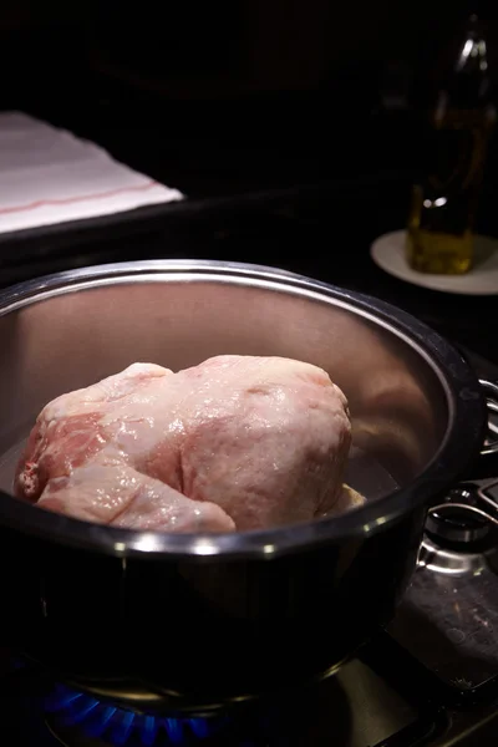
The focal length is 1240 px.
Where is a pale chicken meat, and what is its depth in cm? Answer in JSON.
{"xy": [193, 447], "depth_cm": 72.5}
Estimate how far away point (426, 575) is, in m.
0.861
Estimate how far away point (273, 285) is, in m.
0.854
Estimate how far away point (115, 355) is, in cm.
87.5
